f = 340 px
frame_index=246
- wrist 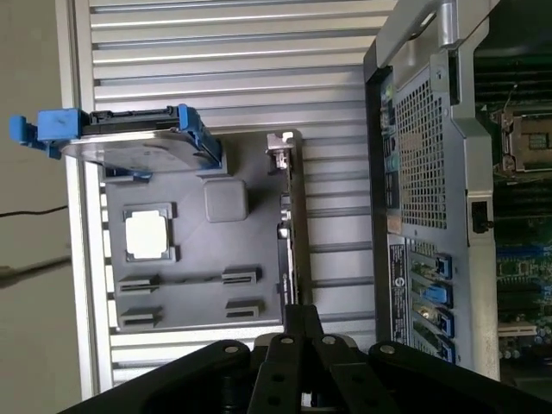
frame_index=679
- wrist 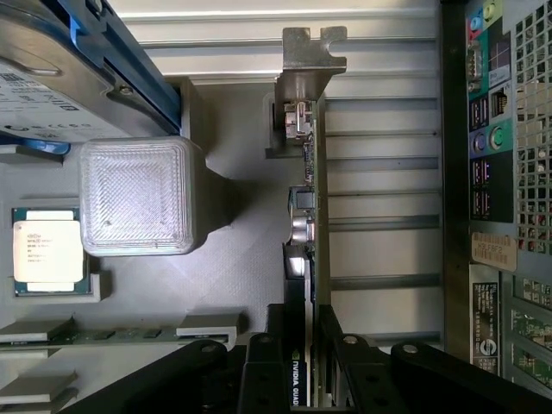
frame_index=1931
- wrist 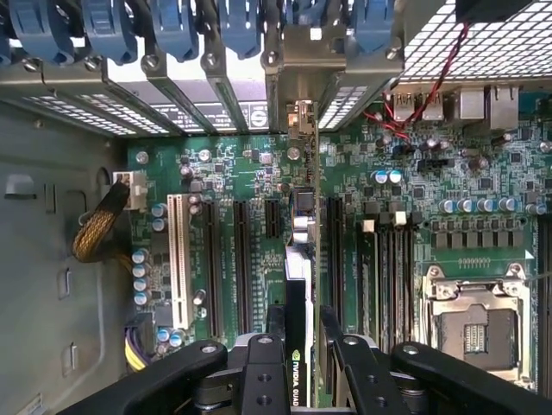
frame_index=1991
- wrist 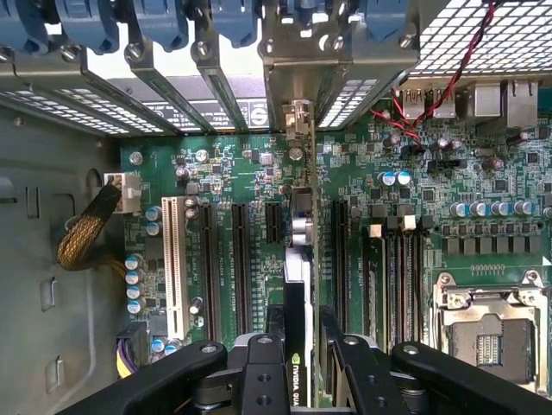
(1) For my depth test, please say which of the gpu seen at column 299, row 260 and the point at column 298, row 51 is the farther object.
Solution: gpu seen at column 299, row 260
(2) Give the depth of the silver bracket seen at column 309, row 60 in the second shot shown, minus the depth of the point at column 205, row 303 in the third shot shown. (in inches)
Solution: -3.9
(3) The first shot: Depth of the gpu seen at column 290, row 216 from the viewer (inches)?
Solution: 11.7
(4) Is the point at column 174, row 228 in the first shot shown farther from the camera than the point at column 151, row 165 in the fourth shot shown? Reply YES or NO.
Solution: YES
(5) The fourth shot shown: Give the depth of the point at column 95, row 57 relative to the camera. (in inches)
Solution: 4.0
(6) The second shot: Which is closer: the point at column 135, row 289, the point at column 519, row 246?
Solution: point at column 519, row 246
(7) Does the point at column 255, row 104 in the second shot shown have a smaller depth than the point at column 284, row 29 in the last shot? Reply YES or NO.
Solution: NO
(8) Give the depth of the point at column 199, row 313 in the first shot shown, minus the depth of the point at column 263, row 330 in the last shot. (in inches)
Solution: 6.2
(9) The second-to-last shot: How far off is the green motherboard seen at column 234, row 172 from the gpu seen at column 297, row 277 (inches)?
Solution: 4.0
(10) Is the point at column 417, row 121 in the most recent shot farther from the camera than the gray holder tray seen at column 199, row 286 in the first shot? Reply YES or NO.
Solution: NO
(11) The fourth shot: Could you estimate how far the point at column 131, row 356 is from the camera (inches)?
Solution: 7.5
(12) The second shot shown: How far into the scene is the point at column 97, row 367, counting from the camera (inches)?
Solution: 8.6
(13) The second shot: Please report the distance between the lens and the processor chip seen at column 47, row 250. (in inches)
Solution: 8.0
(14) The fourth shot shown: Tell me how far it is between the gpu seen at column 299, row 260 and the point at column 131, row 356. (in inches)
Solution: 4.5
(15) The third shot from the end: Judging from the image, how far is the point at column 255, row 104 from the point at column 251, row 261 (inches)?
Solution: 4.0
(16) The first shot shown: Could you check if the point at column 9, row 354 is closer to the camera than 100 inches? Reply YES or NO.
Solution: YES
